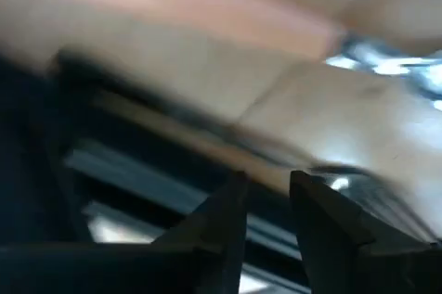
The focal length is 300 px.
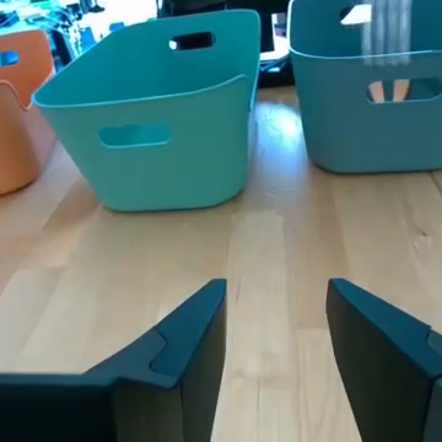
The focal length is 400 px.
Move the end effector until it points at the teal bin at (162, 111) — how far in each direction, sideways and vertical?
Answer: Left 2.7 inches / up 1.3 inches
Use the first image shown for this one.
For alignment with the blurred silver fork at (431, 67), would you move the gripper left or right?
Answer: Right
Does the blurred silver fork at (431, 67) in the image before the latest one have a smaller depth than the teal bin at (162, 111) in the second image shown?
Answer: Yep
